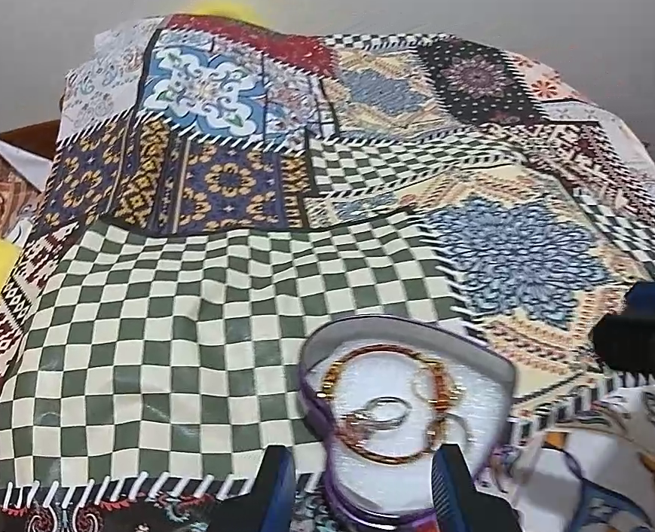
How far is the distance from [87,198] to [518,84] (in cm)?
59.4

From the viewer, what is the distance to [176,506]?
169 mm

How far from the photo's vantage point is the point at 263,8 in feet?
3.71

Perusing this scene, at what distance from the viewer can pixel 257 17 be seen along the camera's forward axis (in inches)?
45.19

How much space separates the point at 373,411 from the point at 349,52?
60.1 centimetres

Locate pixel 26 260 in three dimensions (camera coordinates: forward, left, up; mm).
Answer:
(315, 240, 15)

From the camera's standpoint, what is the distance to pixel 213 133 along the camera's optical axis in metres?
0.41

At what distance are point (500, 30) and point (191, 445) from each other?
57.98 inches

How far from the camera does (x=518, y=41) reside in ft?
4.22

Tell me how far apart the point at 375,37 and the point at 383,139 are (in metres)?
0.33

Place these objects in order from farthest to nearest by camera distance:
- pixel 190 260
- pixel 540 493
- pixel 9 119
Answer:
pixel 9 119, pixel 190 260, pixel 540 493

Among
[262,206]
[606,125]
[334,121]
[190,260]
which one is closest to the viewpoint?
[190,260]

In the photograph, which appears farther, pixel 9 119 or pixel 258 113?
pixel 9 119

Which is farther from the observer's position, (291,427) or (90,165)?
(90,165)

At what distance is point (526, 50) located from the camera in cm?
130.6

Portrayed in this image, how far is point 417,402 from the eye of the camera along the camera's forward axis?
194 millimetres

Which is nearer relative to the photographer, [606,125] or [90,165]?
[90,165]

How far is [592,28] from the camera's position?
124.7cm

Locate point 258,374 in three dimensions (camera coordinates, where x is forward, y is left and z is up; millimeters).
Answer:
(228, 35, -54)

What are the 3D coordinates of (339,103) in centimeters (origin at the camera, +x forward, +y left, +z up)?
(53.5, -1.2, 19.6)

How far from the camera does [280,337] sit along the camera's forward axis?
0.24 metres

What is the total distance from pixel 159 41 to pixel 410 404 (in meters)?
0.46

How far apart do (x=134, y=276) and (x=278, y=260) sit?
94 millimetres
